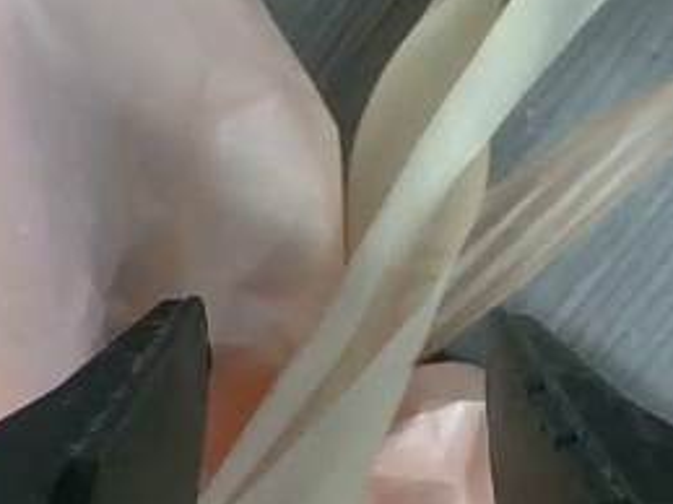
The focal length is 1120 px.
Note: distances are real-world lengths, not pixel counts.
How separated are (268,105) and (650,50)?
0.090m

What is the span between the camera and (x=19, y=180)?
13.7 cm

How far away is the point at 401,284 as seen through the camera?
171 mm

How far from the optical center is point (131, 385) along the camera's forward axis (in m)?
0.110

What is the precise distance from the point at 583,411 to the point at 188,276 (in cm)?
6.8

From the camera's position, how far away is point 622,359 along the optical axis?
22.7 cm

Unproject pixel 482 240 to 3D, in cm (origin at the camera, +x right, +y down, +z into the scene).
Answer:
(2.6, -0.2, 20.1)

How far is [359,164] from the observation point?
0.179 m

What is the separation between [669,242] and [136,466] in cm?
14.5

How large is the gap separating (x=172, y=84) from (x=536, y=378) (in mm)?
62

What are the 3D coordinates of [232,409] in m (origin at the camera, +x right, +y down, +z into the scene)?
(-0.015, 0.022, 0.162)

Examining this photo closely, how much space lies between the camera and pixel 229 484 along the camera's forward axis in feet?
0.504

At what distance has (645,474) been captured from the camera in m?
0.087

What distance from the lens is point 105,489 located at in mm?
90

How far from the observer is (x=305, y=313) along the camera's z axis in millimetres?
165

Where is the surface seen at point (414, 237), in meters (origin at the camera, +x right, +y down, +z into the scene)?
(0.012, -0.002, 0.172)
